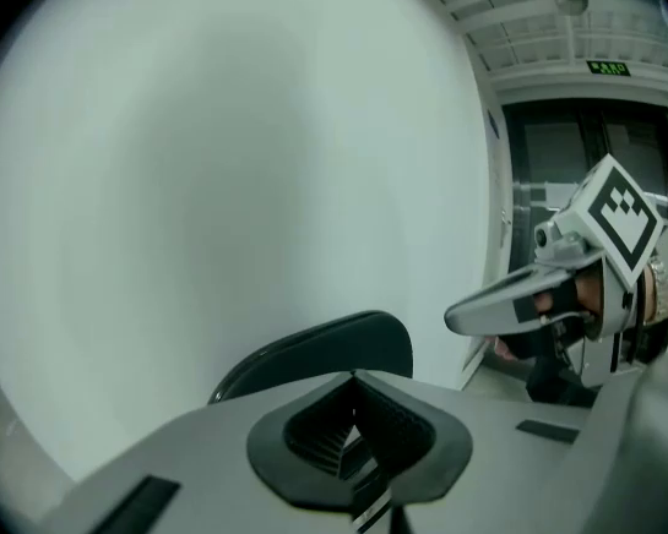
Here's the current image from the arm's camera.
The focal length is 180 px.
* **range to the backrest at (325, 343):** 272mm.
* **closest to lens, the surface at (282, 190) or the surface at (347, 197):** The surface at (282, 190).
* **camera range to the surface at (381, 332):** 343mm.
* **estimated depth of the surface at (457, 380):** 816mm.
